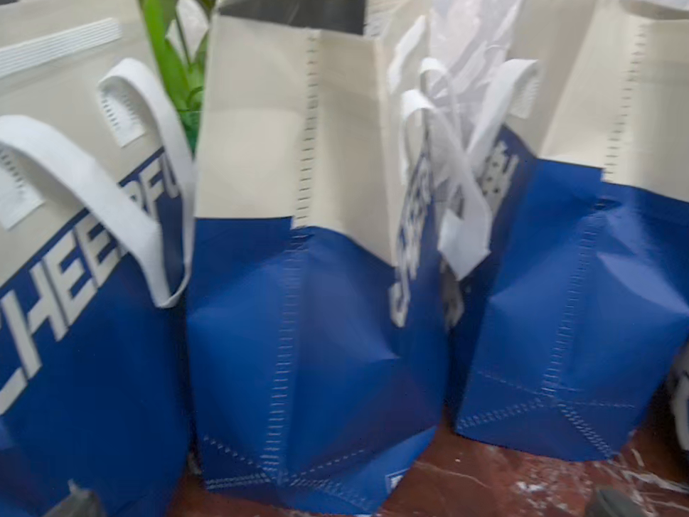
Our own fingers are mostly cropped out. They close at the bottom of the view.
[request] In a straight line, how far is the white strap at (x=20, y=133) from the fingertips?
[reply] Around 0.168m
